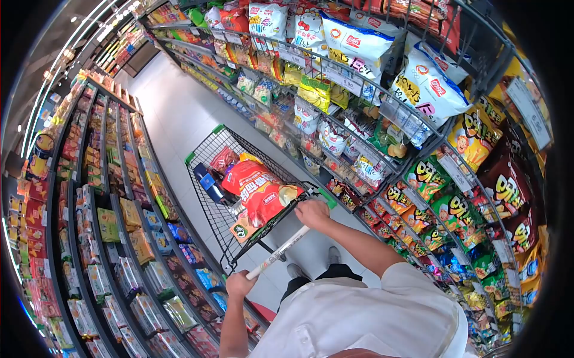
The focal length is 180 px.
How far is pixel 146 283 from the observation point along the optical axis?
791mm

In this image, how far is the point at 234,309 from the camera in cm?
49.3

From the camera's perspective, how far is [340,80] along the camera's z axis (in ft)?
1.19

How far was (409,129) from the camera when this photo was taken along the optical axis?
31.1cm

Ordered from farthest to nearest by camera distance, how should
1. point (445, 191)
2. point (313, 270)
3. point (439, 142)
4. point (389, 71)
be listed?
1. point (313, 270)
2. point (445, 191)
3. point (389, 71)
4. point (439, 142)

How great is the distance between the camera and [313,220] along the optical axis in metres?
0.57

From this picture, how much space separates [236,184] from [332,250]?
91.0 cm

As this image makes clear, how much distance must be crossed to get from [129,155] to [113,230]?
1207 millimetres

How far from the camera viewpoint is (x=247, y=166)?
0.97 metres

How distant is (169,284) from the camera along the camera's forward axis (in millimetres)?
941

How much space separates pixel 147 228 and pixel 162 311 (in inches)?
27.95

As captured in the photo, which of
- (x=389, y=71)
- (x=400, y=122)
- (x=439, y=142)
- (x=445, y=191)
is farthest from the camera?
(x=445, y=191)

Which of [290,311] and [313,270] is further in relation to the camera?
[313,270]

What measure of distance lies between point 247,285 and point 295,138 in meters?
1.06

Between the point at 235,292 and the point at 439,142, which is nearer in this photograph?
the point at 439,142

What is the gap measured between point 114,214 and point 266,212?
1154mm

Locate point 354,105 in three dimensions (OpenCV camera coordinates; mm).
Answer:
(328, -353, 675)

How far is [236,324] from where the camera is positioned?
0.43 metres

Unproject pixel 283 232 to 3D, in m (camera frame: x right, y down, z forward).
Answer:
(0.046, 0.340, 1.393)

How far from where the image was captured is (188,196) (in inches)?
74.67

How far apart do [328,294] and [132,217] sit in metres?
1.44

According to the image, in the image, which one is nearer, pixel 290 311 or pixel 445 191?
pixel 290 311

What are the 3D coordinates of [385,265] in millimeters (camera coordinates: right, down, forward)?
(262, 187, 362)
